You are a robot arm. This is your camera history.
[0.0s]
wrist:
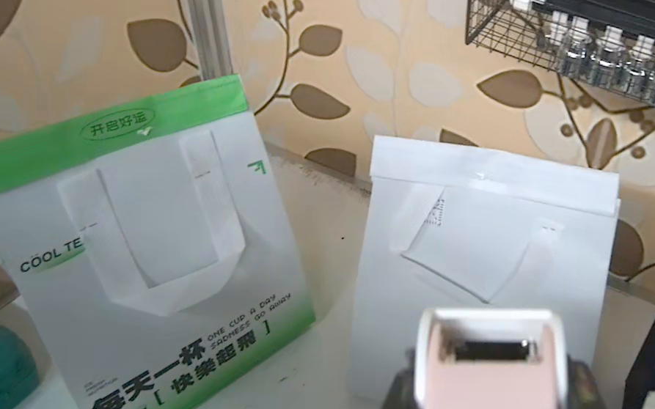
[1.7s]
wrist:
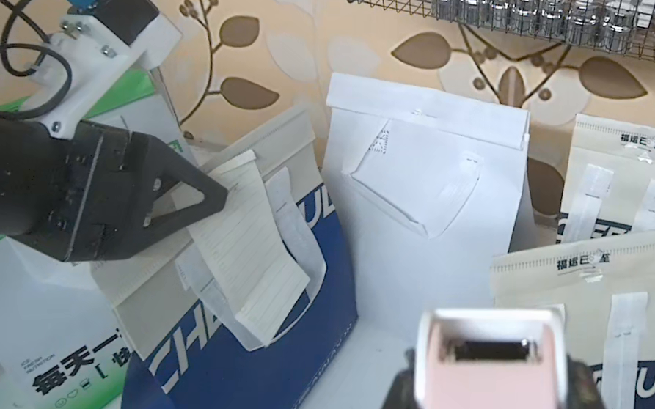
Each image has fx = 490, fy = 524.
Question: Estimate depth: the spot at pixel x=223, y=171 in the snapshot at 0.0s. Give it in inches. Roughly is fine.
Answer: 20 inches

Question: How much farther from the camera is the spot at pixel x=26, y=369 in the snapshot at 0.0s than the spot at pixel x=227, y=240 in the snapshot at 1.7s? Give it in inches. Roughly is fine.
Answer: 6 inches

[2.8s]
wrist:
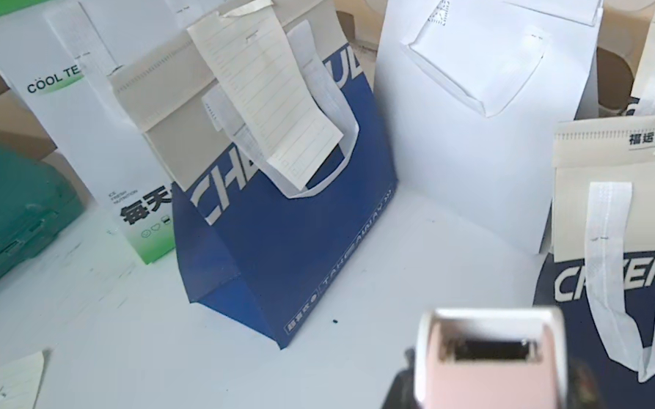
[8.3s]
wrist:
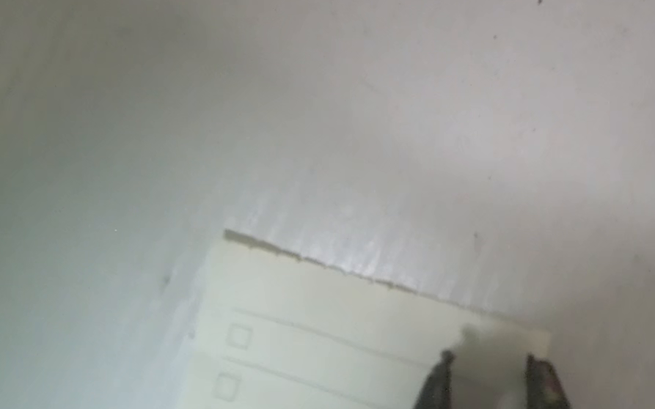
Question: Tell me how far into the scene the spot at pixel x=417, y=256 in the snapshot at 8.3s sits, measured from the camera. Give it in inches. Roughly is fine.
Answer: 4 inches

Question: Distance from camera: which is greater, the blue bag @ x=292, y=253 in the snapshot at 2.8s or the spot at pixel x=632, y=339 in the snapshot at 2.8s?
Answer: The blue bag @ x=292, y=253 in the snapshot at 2.8s

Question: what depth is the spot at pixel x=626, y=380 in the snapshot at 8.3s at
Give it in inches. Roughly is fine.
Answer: 4 inches

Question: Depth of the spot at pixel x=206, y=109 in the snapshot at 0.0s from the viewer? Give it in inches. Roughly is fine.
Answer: 19 inches

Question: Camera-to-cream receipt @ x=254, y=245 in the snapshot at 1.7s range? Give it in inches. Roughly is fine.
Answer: 18 inches

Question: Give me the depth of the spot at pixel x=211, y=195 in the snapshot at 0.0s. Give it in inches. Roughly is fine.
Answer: 20 inches

